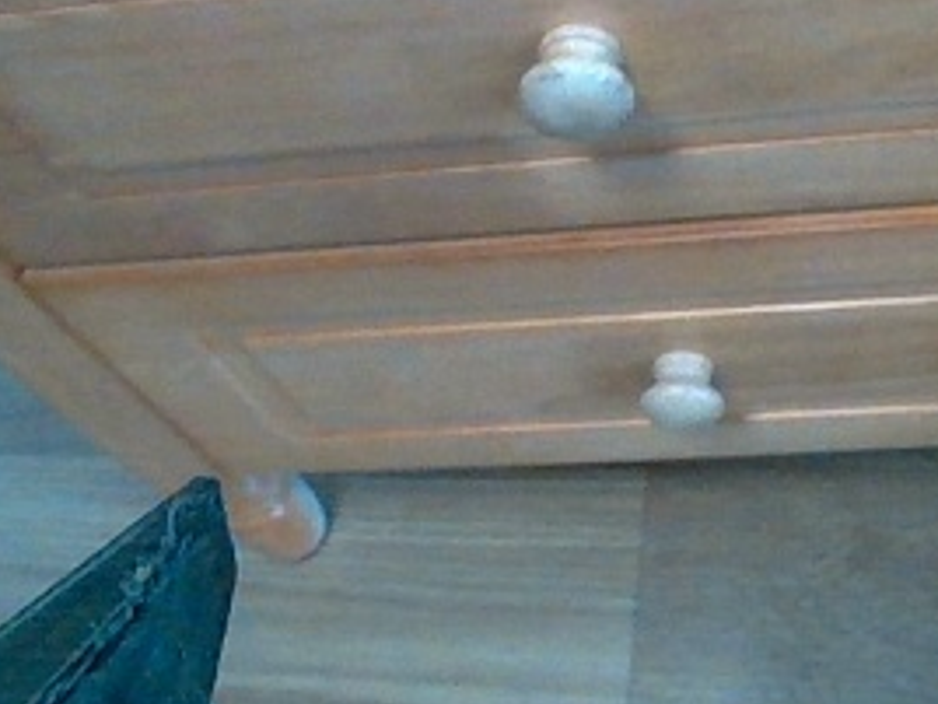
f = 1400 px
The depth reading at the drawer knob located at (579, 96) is thirty centimetres.
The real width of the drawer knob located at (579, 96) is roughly two centimetres.
